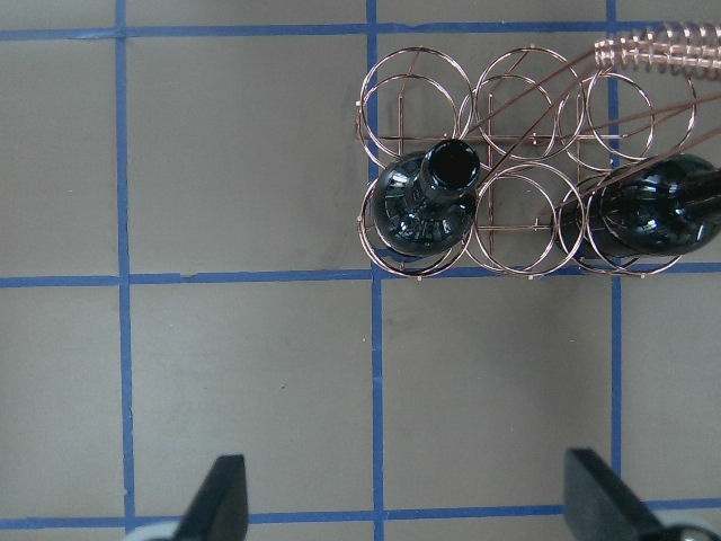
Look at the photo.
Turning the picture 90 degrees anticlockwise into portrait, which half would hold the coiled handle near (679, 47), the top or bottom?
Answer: top
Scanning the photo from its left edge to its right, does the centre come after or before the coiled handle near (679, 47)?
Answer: before
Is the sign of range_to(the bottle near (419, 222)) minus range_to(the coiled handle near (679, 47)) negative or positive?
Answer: positive
